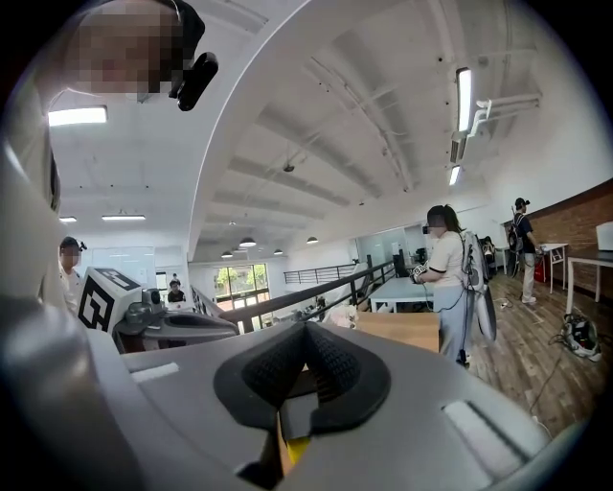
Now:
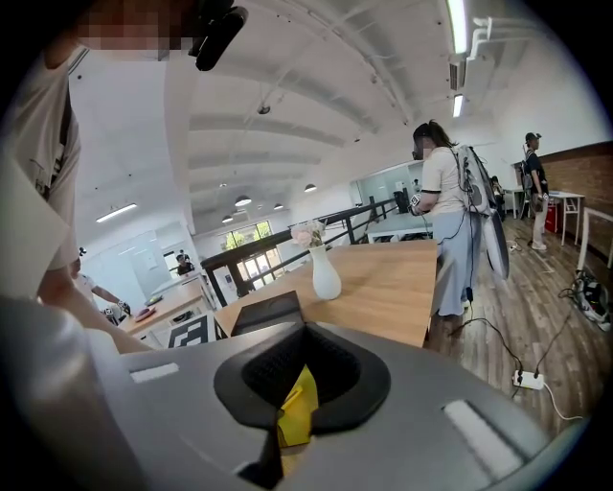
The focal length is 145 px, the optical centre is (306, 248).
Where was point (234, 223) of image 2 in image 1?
[232, 260]
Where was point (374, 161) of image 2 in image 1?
[374, 223]
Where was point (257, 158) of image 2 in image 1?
[268, 205]
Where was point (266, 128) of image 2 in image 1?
[284, 182]
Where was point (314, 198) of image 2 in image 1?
[314, 250]
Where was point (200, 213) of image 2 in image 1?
[203, 242]
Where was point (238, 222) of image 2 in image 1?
[236, 259]
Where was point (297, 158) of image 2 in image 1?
[304, 211]
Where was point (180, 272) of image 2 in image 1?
[171, 299]
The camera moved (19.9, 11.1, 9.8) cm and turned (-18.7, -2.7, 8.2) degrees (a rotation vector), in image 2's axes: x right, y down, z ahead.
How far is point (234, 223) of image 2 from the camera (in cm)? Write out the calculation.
In image 1: (232, 260)
Lens distortion: small
Corrected for the turn = (232, 260) rotated by (18.7, 2.7, -8.2) degrees = (238, 222)
Disparity in x = 238 - 234 = 4 px, too small to triangulate
Depth by eye: about 643.8 cm
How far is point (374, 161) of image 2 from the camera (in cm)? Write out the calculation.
In image 1: (374, 223)
Lens distortion: too large to triangulate
Depth by eye: about 496.7 cm
